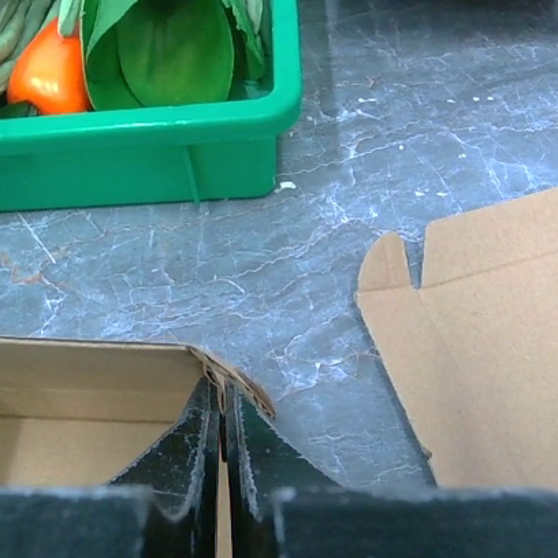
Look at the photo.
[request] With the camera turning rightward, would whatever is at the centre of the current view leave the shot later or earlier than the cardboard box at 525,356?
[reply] Earlier
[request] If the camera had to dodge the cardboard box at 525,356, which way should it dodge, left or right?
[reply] Left
